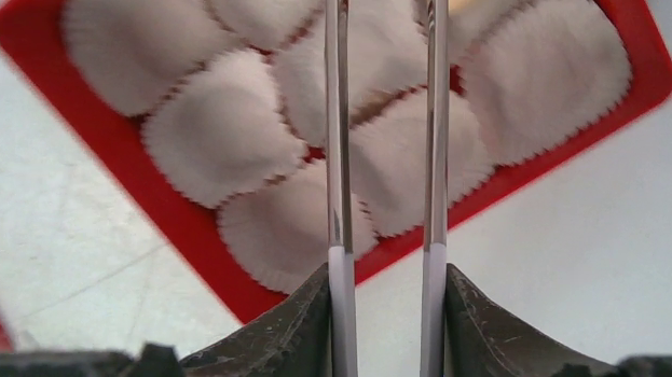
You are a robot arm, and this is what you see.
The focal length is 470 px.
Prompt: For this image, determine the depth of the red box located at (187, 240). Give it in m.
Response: Looks like 0.248 m.

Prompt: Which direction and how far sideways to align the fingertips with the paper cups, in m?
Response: 0.095 m left, roughly.

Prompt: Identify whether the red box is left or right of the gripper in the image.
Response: Easy: left.

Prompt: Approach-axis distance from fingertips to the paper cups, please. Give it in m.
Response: Around 0.118 m to go.

